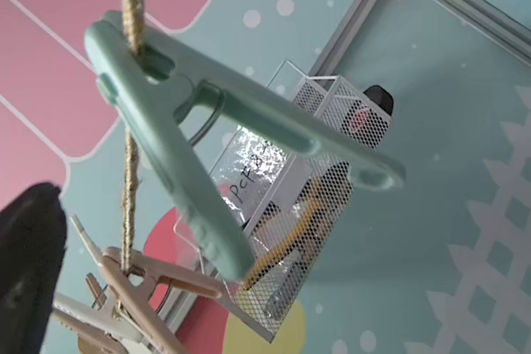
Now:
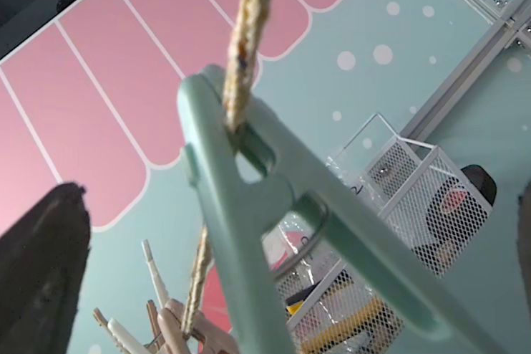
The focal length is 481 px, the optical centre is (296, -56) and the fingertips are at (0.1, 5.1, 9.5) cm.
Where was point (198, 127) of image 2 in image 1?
[107, 57]
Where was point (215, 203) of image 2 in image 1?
[131, 109]
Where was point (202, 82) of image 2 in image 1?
[104, 25]
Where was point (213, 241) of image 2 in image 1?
[135, 142]
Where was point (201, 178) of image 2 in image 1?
[116, 92]
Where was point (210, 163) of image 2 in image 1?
[121, 79]
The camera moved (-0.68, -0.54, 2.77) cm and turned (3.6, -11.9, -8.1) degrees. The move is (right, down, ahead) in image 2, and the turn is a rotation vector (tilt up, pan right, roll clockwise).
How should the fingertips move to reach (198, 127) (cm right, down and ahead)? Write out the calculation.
Match in image 1: (107, 57)
Lens distortion: small
Corrected for the turn = (107, 57) rotated by (-3.6, 11.9, 8.1) degrees = (198, 62)
Shift in y = 62 - 127 = -65 px
Pixels from centre = 62 - (-56) = 118 px
Depth = (focal length * move down - pixels from centre * move ahead) / shift = (481 * (-0.54) - 118 * 2.77) / (-65) = (-259.74 - 326.86) / (-65) = -586.6 / (-65) = 9.0 cm
Right of the camera ~ -1.8 cm
Down from the camera ~ 3.2 cm
From the fingertips = (right, down, depth) - fingertips = (-1.8, 3.2, 9.0) - (0.1, 5.1, 9.5) = (-1.9, -1.9, -0.5) cm
If I closed now, would that point be between the fingertips? no
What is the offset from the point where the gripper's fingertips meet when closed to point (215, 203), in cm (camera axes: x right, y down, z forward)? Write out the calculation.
Match in image 1: (131, 109)
Lens distortion: small
Corrected for the turn = (131, 109) rotated by (-3.6, 11.9, 8.1) degrees = (211, 116)
Shift in y = 116 - 203 = -87 px
Pixels from centre = 116 - (-56) = 172 px
Depth = (focal length * move down - pixels from centre * move ahead) / shift = (481 * (-0.54) - 172 * 2.77) / (-87) = (-259.74 - 476.44) / (-87) = -736.18 / (-87) = 8.5 cm
Right of the camera ~ -1.4 cm
Down from the camera ~ 4.3 cm
From the fingertips = (right, down, depth) - fingertips = (-1.4, 4.3, 8.5) - (0.1, 5.1, 9.5) = (-1.5, -0.8, -1.0) cm
If I closed now, would that point be between the fingertips? maybe
